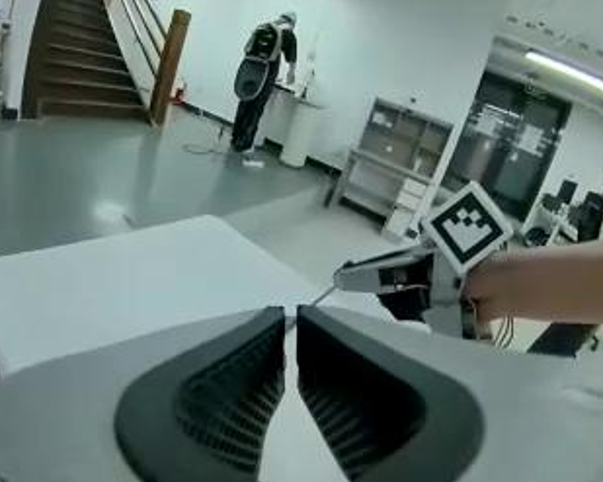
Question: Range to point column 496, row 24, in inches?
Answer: approximately 85.9 inches

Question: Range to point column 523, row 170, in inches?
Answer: approximately 176.3 inches

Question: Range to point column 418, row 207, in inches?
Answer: approximately 114.1 inches

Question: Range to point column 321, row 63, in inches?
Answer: approximately 120.9 inches

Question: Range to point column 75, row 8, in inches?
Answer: approximately 93.0 inches

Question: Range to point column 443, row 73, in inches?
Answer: approximately 101.9 inches

